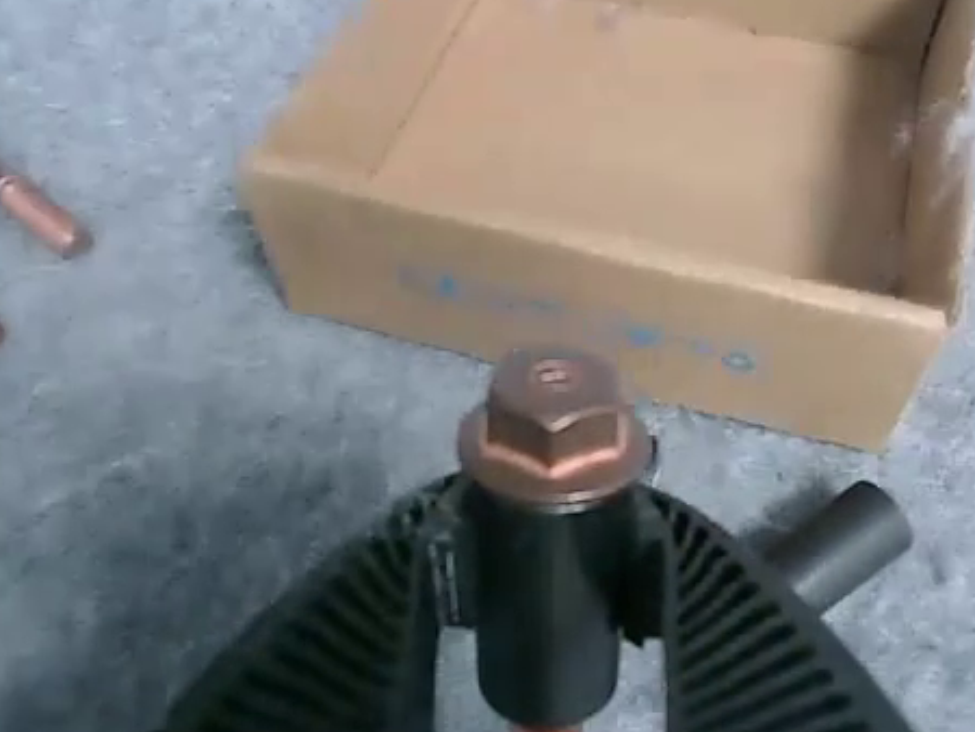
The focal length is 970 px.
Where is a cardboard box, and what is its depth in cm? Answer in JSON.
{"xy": [633, 113], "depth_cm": 30.5}
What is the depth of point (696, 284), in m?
0.20
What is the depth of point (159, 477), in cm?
22.7
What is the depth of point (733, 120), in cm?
30.5
